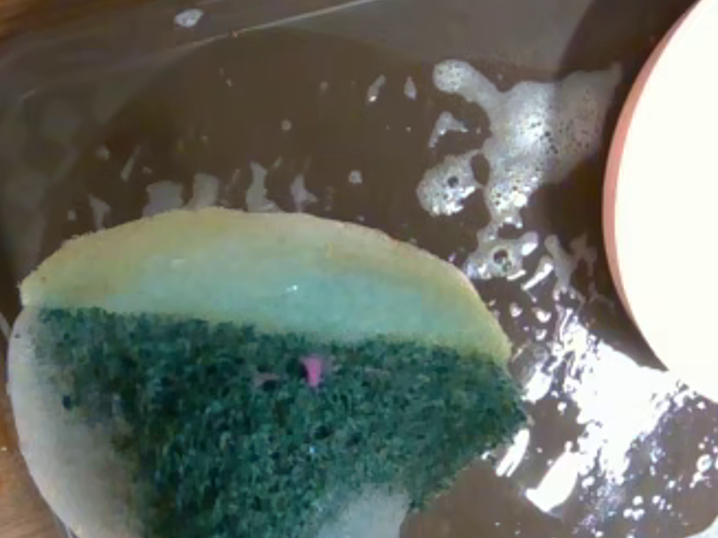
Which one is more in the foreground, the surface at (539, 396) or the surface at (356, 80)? That's the surface at (356, 80).
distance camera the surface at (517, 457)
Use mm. 309 millimeters or so.
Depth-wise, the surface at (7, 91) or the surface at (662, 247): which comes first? The nearer one is the surface at (7, 91).
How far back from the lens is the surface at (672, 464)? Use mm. Its depth is about 335 millimeters.
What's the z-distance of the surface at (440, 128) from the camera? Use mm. Maybe 271 millimeters.
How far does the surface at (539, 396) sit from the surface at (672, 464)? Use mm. Just about 78 millimeters.
